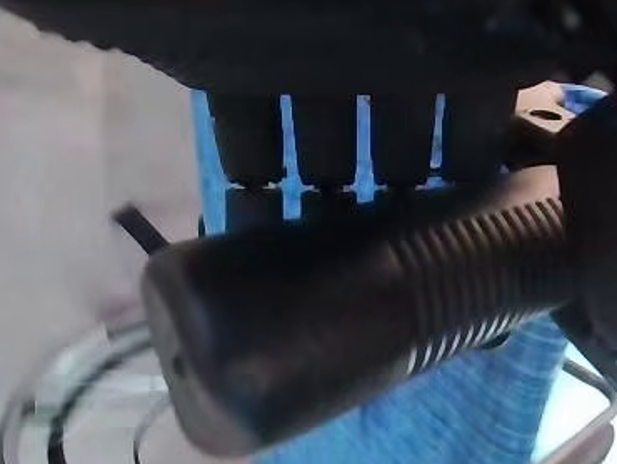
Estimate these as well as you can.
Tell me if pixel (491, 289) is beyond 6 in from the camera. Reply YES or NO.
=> NO.
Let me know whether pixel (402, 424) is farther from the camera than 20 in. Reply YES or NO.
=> NO.
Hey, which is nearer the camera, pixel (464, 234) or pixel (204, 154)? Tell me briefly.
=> Pixel (464, 234) is closer to the camera.
